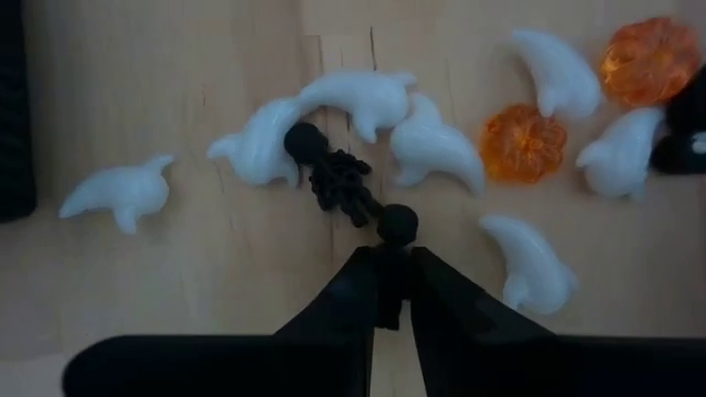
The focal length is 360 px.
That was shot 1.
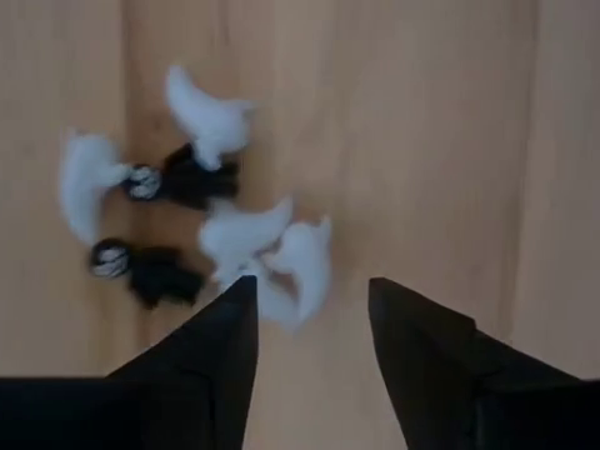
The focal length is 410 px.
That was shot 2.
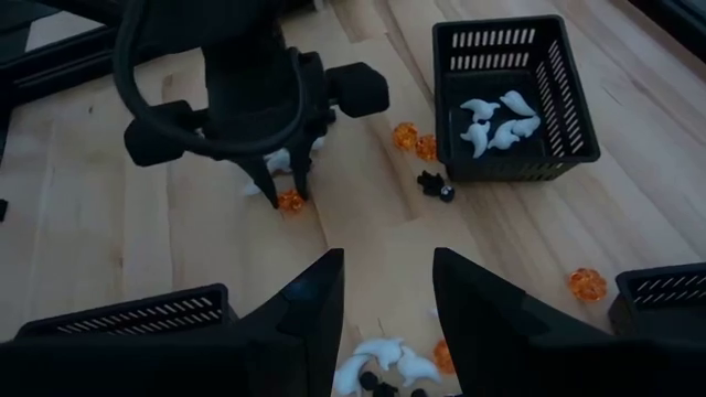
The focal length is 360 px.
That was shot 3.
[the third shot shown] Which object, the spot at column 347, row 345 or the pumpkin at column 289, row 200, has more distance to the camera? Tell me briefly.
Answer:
the pumpkin at column 289, row 200
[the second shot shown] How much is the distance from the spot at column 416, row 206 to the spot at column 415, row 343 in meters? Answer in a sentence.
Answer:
I'd say 0.073 metres.
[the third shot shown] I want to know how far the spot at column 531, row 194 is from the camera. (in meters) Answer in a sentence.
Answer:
I'd say 0.301 metres.
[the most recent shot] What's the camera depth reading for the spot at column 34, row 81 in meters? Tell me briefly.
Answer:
Depth: 0.445 metres.
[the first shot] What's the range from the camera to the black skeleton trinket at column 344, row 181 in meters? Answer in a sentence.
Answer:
I'd say 0.101 metres.
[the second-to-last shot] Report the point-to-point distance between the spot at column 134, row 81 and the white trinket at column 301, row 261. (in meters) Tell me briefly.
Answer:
~0.077 metres
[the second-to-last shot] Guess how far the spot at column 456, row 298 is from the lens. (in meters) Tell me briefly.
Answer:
Around 0.152 metres.
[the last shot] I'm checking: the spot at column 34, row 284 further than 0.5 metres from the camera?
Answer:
No
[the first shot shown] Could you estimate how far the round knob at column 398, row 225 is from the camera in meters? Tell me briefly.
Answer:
Approximately 0.099 metres.
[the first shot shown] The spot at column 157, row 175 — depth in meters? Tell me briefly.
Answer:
0.110 metres or so.
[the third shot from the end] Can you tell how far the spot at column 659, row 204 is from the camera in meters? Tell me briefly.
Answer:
0.106 metres or so.
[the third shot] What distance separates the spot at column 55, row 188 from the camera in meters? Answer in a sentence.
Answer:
It's about 0.379 metres away.
